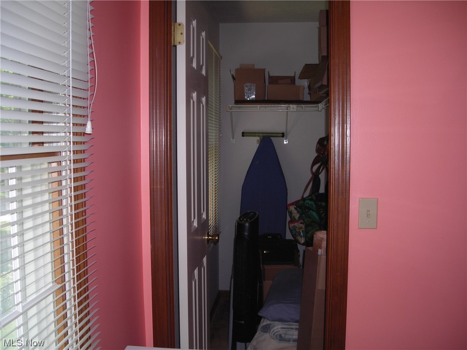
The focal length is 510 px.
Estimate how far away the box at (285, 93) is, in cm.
427.6
